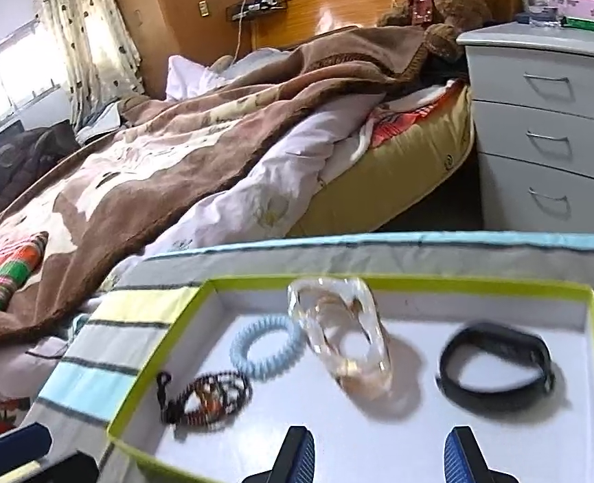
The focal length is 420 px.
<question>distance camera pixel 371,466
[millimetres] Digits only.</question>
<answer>190</answer>
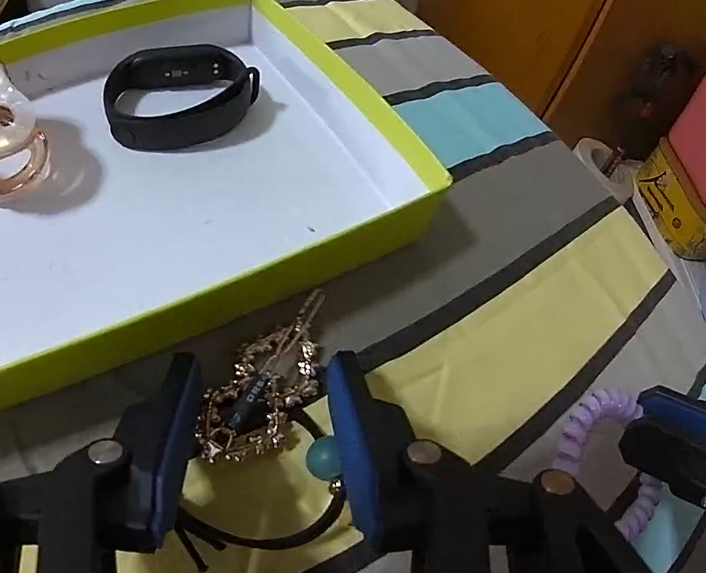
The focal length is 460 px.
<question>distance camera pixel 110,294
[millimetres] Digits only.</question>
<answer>128</answer>
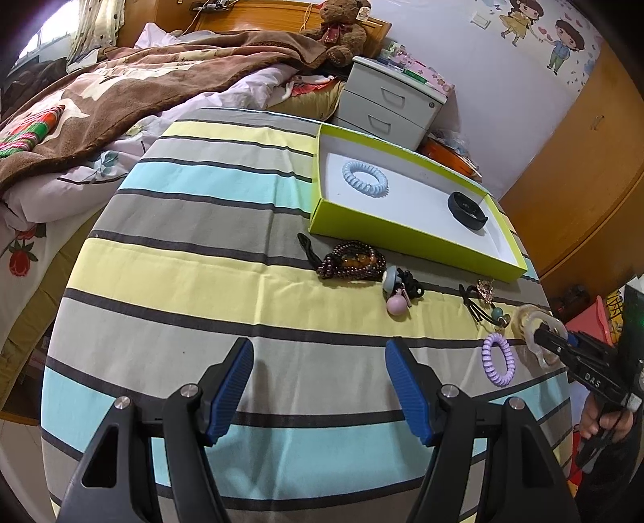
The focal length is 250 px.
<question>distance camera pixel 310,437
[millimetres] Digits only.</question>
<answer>116</answer>
